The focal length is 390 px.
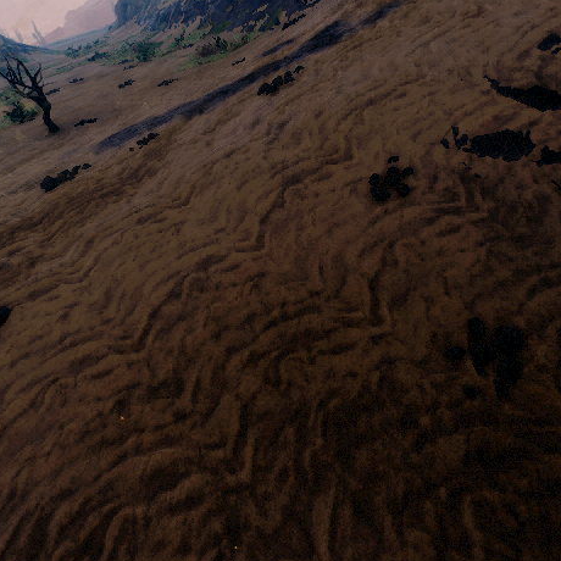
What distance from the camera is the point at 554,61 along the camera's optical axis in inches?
151

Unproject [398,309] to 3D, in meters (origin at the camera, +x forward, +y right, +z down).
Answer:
(3.02, 0.92, 0.22)

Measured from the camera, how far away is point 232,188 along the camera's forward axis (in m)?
4.53

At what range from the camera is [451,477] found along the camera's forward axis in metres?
2.15

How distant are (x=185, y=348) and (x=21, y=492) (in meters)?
1.39

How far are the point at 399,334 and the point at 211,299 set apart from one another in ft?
5.44

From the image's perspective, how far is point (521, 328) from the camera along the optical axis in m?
2.64

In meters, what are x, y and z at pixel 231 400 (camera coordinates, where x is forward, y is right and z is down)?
(2.80, -0.34, 0.84)

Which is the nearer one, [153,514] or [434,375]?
[153,514]

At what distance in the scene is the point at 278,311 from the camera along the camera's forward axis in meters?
3.26

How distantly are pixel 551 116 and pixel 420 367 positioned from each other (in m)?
2.83

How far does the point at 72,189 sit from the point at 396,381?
20.0 ft

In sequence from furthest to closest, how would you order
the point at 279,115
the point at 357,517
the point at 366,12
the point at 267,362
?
1. the point at 366,12
2. the point at 279,115
3. the point at 267,362
4. the point at 357,517

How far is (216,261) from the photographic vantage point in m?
3.87

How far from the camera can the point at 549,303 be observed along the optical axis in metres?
2.71

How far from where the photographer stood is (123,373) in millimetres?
3224

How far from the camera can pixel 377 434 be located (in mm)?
2409

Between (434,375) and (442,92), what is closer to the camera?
(434,375)

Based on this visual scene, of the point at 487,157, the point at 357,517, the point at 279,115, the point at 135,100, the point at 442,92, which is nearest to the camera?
the point at 357,517

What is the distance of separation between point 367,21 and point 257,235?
17.0 ft

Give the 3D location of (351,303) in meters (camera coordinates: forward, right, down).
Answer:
(3.15, 0.58, 0.18)

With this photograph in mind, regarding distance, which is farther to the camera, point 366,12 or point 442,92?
point 366,12

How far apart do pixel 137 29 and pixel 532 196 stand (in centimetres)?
3819
